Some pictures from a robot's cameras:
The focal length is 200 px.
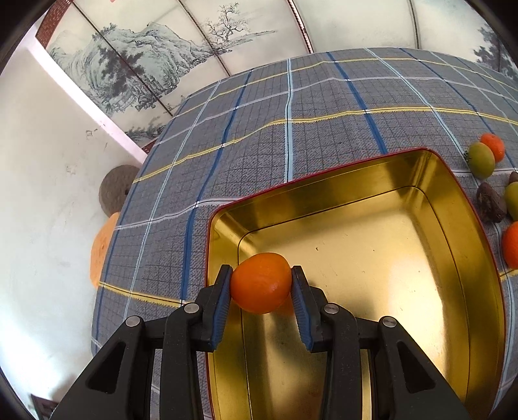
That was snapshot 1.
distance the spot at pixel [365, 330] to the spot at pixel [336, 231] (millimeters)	92
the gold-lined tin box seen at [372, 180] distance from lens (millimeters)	127
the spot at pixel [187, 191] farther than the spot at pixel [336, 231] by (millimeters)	105
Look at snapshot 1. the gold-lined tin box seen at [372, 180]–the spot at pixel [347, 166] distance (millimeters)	30
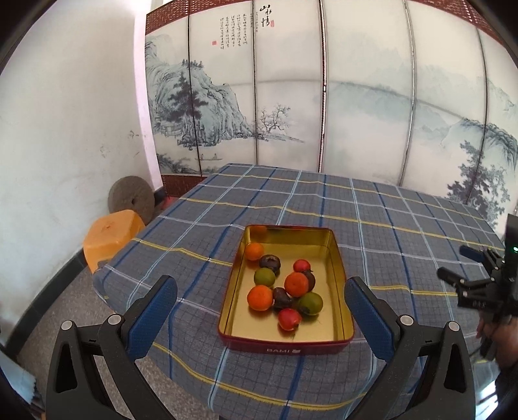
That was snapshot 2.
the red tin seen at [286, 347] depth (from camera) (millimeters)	203
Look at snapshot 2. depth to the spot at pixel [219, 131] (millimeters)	1336
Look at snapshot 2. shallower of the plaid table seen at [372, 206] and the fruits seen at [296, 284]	fruits
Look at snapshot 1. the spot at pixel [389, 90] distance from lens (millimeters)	202
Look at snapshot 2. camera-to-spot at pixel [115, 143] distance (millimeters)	1238
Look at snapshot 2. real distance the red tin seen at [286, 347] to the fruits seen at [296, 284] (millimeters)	99
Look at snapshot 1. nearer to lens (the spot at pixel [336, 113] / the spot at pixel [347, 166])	spot at pixel [347, 166]
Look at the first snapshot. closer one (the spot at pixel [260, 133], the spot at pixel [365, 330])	spot at pixel [365, 330]
